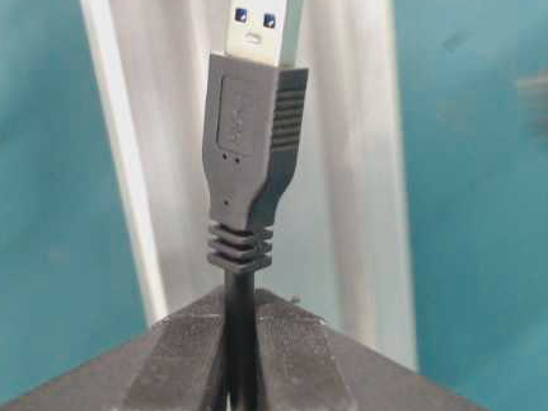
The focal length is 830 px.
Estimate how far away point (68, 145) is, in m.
0.19
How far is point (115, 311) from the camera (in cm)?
20.4
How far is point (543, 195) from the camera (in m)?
0.23
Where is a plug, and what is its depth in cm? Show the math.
Pixel: (254, 101)
Edges: (205, 120), (300, 128)
Apparent span = sqrt((300 - 205)^2 + (128 - 120)^2) = 95 px
True span ≈ 1.6 cm
Distance = focal length * true span / apparent span = 830 * 1.6 / 95 = 14.0 cm
